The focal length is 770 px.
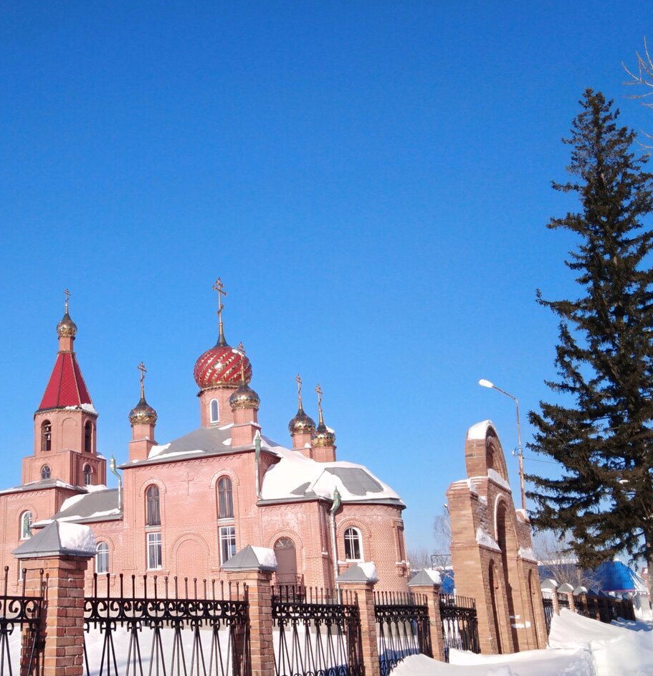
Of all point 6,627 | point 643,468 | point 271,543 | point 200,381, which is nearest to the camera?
point 6,627

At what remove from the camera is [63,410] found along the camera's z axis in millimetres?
34226

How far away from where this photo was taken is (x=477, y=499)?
1539 cm

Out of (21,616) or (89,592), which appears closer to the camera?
(21,616)

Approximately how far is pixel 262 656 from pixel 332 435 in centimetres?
2735

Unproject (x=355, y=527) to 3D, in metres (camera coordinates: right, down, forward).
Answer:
(1.05, 6.74, 27.31)

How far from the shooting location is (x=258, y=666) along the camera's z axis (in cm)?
742

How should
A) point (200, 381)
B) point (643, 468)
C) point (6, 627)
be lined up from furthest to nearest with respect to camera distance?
1. point (200, 381)
2. point (643, 468)
3. point (6, 627)

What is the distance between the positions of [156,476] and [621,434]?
59.4 ft

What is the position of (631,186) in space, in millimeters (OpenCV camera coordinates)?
(7890, -3892, 19954)

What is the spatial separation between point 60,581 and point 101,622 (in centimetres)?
74

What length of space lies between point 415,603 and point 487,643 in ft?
6.03

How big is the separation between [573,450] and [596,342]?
2.84m

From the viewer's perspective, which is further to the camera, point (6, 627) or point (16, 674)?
point (16, 674)

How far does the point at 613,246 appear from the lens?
19656mm

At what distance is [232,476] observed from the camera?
93.8ft

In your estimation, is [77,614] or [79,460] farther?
[79,460]

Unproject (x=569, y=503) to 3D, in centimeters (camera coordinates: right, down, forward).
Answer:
(603, 410, 1899)

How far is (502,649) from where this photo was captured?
15851 millimetres

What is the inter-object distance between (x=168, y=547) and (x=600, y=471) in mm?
17176

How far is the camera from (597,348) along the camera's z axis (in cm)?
1923

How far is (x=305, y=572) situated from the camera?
26411mm

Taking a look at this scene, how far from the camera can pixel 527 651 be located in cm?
1583
